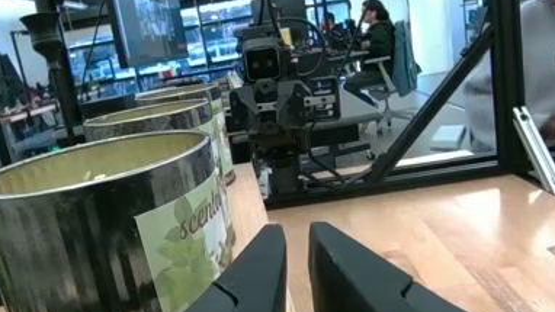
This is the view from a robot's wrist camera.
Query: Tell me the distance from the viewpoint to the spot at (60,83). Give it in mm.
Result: Looks like 1001 millimetres.
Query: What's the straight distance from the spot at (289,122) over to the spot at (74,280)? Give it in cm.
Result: Roughly 47.8 centimetres.
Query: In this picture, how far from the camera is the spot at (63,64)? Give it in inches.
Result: It's 39.2 inches away.
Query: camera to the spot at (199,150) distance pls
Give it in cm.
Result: Depth: 14.5 centimetres.
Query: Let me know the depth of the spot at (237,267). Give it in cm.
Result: About 8.0 centimetres.
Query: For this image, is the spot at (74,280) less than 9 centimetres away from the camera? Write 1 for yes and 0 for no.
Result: 0
